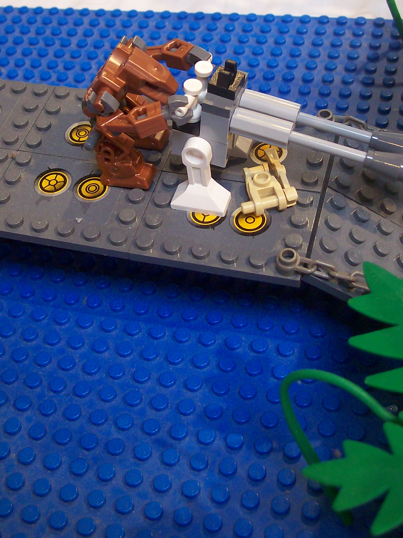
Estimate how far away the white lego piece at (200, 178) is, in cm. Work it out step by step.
Opposite edges: (201, 137), (201, 213)
Real size: about 2.1 cm
Size in pixels = 213 - 137 = 76 px
Focal length: about 870 px
Distance from the camera = focal length * real size / size in pixels = 870 * 2.1 / 76 = 24.0 cm
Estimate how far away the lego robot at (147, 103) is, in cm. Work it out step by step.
Opposite edges: (178, 39), (107, 185)
Real size: about 4.7 cm
Size in pixels = sqrt((178 - 107)^2 + (185 - 39)^2) = 162 px
Distance from the camera = focal length * real size / size in pixels = 870 * 4.7 / 162 = 25.2 cm
